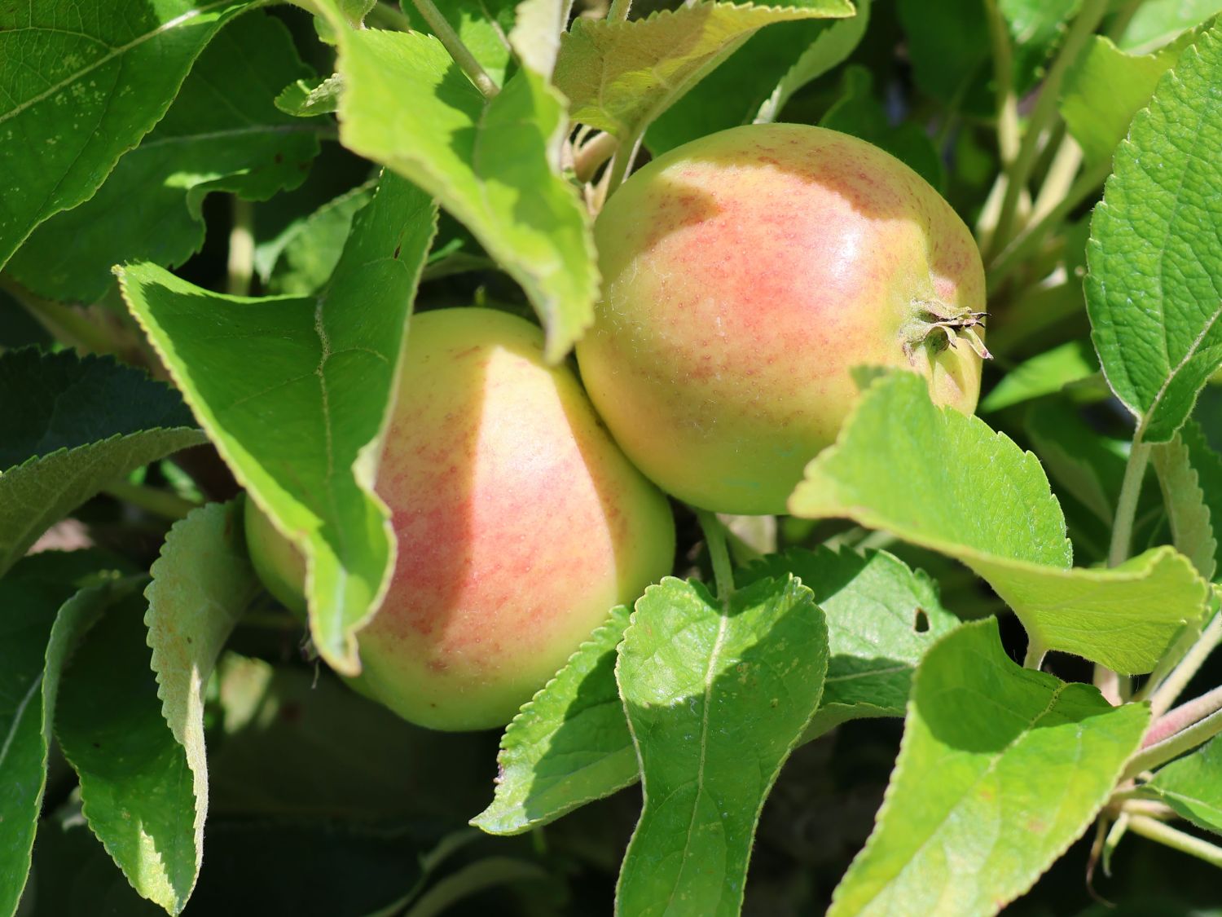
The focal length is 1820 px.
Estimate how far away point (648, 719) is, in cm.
26.8
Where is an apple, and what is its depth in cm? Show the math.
Position in the image: (491, 525)
Edges: (451, 726), (528, 323)
Size in pixels = √((528 − 451)² + (726 − 323)²) = 410 px
Real size ≈ 6.4 cm
Depth = focal length × real size / size in pixels = 1820 × 6.4 / 410 = 28.4 cm
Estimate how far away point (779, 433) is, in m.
0.27
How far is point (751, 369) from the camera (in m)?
0.27
